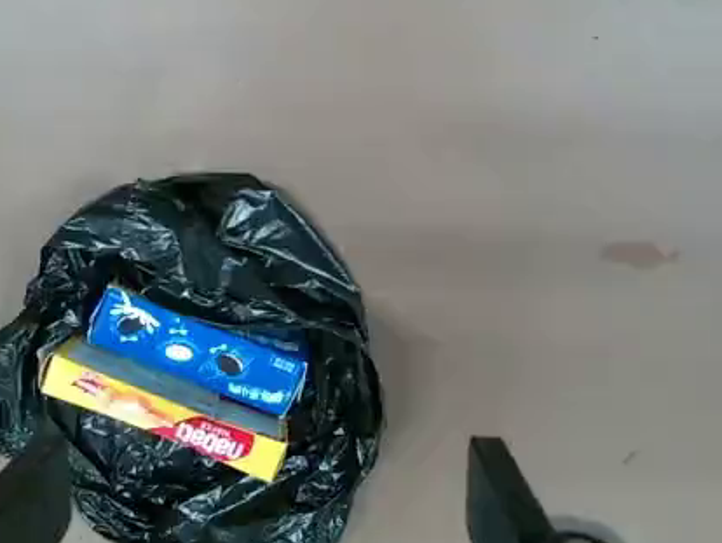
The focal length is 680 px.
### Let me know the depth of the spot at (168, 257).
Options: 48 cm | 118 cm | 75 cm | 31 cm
48 cm

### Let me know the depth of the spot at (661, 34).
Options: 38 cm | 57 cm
57 cm

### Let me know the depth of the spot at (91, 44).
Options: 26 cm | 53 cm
53 cm

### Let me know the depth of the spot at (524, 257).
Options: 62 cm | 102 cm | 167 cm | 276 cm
62 cm

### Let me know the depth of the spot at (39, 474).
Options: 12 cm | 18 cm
12 cm

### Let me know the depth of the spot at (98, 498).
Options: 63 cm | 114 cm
63 cm

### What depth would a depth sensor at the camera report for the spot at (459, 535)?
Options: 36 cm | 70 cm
70 cm

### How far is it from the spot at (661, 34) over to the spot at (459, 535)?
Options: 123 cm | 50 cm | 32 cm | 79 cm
50 cm

